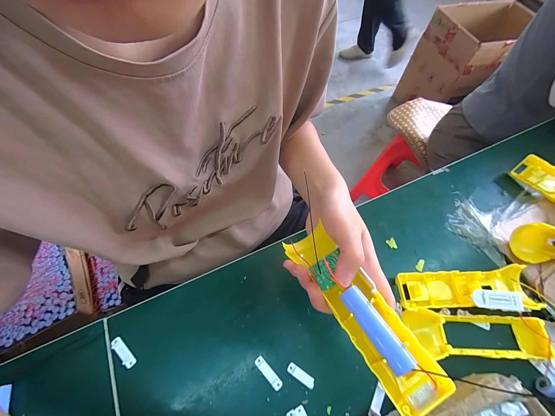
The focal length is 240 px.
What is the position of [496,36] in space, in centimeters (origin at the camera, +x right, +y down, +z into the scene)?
(123.5, -96.8, 136.8)

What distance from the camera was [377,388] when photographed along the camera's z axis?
0.264m

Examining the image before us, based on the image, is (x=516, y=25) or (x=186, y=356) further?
(x=516, y=25)

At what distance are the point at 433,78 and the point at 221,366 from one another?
1675mm

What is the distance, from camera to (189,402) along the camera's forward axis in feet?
0.832

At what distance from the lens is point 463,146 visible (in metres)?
0.662

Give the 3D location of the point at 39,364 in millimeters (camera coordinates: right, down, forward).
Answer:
(-263, 174, 268)

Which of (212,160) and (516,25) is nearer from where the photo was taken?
(212,160)

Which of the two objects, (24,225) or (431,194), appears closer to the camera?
(24,225)

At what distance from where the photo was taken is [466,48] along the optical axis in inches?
44.80

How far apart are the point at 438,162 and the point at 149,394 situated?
0.838m

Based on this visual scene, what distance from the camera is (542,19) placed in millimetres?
497

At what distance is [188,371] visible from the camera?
0.872ft

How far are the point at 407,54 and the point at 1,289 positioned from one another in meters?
2.169

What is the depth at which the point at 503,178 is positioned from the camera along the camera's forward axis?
0.411 m

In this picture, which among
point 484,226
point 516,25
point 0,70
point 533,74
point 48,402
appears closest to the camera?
point 0,70

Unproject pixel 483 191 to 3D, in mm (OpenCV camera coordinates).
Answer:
(336, -27, 396)

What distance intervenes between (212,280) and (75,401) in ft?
0.576

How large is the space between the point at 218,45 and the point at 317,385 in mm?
345

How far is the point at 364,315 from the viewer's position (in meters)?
0.194

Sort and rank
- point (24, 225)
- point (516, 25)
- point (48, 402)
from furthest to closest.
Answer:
point (516, 25) > point (48, 402) > point (24, 225)

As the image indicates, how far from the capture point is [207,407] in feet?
0.831

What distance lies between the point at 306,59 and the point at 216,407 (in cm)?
38.3
